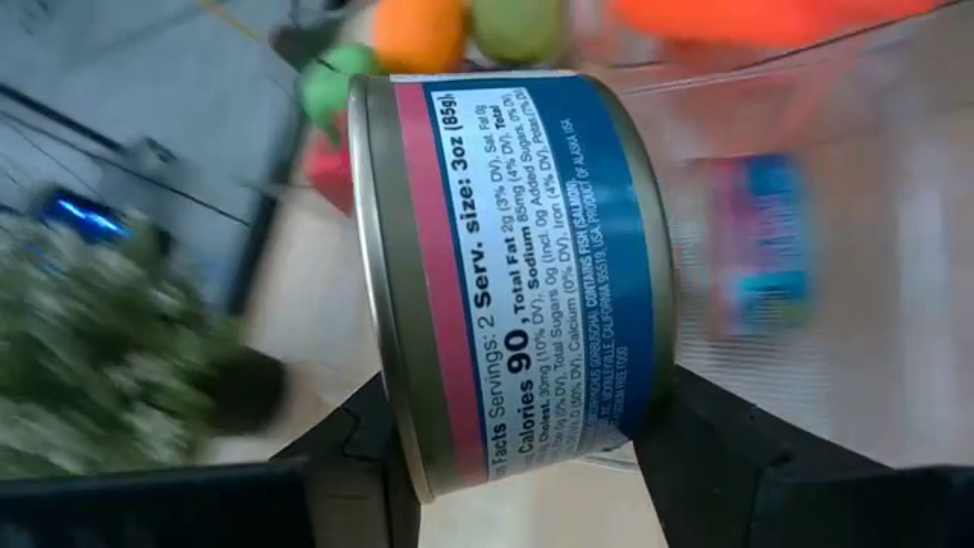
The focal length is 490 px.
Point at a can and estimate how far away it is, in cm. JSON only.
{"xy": [510, 274], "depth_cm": 6.9}
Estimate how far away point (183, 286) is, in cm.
29.1
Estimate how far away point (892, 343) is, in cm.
22.8
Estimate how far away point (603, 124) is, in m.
0.079
